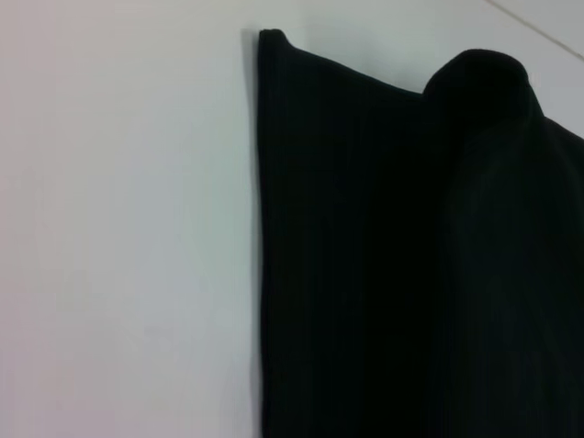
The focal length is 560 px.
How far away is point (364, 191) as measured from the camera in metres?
0.261

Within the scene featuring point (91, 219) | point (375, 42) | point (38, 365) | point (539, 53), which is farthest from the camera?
point (539, 53)

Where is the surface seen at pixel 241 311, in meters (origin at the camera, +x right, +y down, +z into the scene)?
(-0.018, 0.034, 0.205)

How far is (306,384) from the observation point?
0.205 meters

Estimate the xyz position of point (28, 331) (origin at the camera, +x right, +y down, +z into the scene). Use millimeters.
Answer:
(-76, 32, 161)

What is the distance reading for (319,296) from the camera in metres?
0.223

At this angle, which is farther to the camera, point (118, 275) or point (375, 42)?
point (375, 42)

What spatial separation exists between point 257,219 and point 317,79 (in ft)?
0.284

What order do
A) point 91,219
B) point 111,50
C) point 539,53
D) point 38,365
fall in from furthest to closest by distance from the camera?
1. point 539,53
2. point 111,50
3. point 91,219
4. point 38,365

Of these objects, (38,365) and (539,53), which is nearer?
(38,365)

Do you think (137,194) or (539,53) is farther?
(539,53)

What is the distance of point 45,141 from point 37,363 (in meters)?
0.071

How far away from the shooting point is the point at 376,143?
0.917ft

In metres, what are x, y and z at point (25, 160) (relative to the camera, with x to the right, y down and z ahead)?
(-0.084, -0.019, 0.178)

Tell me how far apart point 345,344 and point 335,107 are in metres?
0.115

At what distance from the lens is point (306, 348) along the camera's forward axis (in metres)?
0.211

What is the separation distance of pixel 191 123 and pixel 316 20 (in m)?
0.109

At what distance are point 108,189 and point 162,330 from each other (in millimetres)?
51

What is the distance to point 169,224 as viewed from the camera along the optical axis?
20.0 cm

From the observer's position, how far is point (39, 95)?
18.9 cm

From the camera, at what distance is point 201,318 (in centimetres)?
19.4

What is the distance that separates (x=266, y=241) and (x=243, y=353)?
45 mm

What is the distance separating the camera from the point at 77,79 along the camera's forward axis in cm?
19.9
